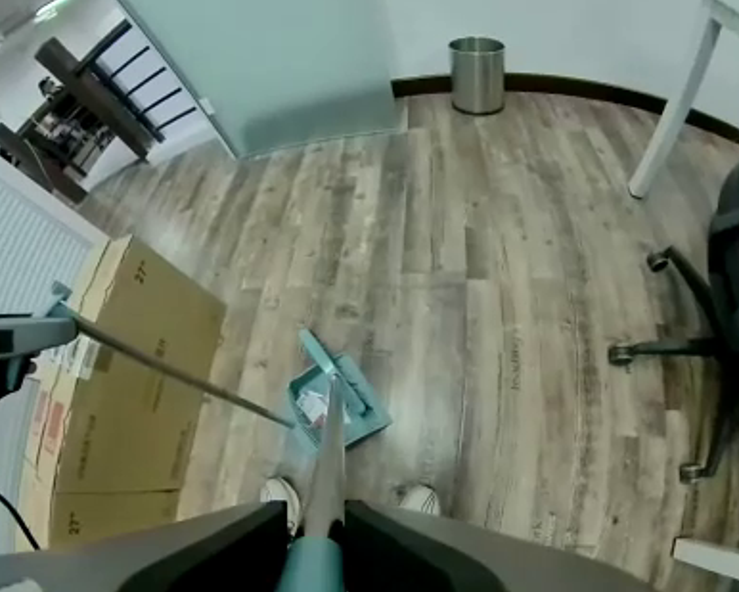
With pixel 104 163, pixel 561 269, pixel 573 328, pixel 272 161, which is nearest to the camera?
pixel 573 328

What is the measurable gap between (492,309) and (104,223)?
2.71 metres

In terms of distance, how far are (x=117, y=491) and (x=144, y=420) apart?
0.707 feet

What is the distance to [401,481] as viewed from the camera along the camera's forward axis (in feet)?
2.07

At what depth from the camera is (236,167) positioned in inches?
58.79

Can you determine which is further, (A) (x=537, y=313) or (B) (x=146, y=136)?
(B) (x=146, y=136)

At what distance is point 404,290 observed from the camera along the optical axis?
900 millimetres

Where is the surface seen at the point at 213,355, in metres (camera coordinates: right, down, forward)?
(-0.556, 0.198, 0.918)

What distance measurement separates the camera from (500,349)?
760 millimetres

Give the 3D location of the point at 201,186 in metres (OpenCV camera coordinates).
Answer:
(-0.935, -0.675, 1.502)

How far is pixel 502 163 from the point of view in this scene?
1.10 meters

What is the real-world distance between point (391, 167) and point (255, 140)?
78.9 centimetres

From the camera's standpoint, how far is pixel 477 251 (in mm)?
921

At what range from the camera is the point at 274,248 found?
1106 millimetres

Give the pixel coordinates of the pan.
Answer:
(339, 395)

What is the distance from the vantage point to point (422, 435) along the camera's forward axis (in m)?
0.68

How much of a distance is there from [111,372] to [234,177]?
1.24 m

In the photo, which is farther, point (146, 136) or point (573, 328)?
point (146, 136)
